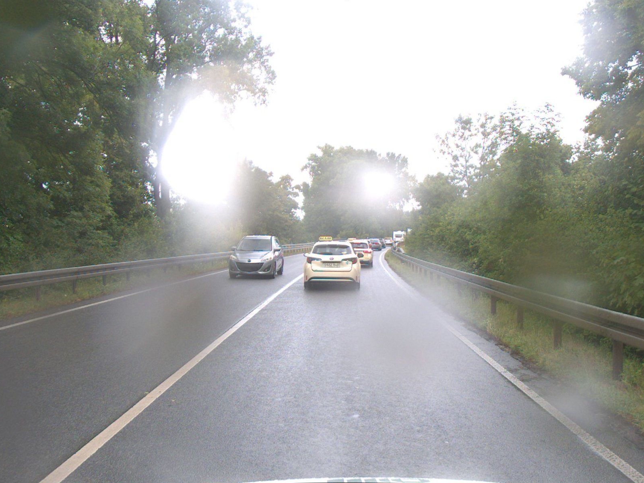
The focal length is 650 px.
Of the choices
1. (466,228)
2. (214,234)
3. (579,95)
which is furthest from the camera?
(214,234)

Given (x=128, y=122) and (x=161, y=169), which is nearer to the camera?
(x=128, y=122)

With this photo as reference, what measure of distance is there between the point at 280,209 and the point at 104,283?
2026 inches

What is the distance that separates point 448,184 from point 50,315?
39.9 metres

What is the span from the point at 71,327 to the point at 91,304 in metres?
4.07

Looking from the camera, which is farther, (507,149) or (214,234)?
(214,234)

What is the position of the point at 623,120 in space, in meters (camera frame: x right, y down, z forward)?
(5.64, -2.16, 11.95)

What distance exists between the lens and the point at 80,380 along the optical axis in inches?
287

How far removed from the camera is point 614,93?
507 inches

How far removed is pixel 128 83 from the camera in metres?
20.0

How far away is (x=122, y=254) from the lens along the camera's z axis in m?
26.6

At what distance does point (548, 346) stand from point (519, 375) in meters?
1.86

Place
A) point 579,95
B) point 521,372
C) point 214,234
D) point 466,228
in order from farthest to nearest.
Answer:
point 214,234 > point 466,228 > point 579,95 > point 521,372

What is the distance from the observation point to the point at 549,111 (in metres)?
17.7

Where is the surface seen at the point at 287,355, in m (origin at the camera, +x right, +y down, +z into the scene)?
(-0.47, 1.46, 8.83)

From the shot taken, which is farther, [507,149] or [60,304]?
[507,149]

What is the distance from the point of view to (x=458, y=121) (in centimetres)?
4854

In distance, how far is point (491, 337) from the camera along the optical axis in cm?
1046

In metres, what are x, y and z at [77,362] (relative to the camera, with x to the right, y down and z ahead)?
(-3.08, 1.45, 8.34)

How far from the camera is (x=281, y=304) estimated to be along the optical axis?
1564cm

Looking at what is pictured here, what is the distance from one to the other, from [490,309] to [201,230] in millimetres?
25667

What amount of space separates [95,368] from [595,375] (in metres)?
5.80

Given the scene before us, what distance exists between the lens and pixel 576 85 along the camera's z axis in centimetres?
1269
